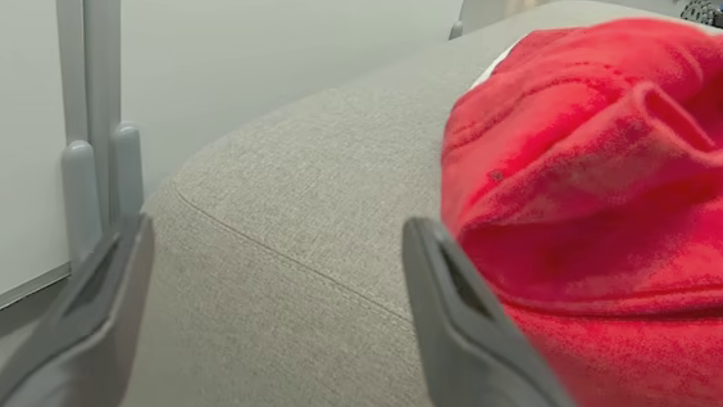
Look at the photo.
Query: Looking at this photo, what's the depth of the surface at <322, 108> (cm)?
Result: 59.4
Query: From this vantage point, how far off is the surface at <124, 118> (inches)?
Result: 30.2
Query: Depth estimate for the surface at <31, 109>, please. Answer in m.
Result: 0.646
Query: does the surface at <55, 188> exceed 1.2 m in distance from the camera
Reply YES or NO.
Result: NO
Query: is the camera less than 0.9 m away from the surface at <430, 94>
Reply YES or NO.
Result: YES
